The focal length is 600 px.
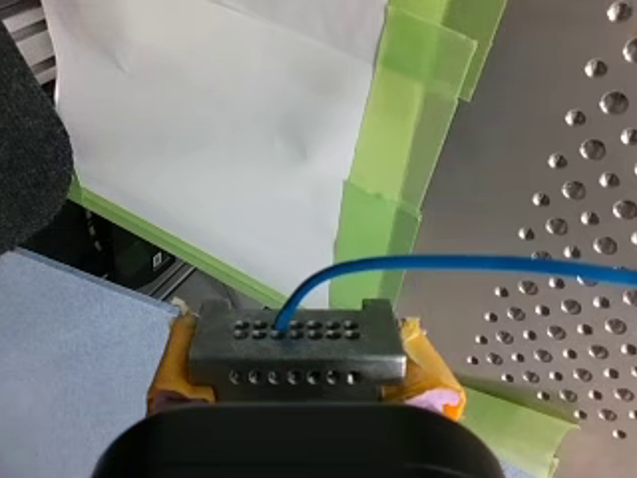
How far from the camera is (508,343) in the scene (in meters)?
0.322

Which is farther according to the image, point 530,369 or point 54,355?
point 54,355

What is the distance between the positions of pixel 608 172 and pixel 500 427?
0.583ft

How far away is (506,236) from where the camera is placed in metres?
0.279

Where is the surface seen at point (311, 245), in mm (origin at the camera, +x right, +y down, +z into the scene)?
(-4, 4, 362)

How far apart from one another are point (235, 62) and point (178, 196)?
0.440 ft

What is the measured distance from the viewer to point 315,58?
279 mm

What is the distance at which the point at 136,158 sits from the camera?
0.422m

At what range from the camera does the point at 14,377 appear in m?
0.576

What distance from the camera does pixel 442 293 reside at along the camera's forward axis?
0.325 meters

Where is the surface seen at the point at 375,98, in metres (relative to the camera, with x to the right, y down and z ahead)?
(0.025, -0.063, 0.272)

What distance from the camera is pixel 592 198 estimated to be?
246 mm

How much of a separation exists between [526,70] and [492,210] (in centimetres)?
6.7

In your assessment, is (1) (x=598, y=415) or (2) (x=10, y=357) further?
(2) (x=10, y=357)

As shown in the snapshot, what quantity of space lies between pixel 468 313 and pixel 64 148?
33.0 centimetres

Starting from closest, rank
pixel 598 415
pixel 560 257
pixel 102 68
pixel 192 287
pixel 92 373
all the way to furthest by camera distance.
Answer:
pixel 560 257
pixel 598 415
pixel 102 68
pixel 92 373
pixel 192 287

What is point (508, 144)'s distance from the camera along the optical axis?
25.1cm

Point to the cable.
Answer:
(498, 263)
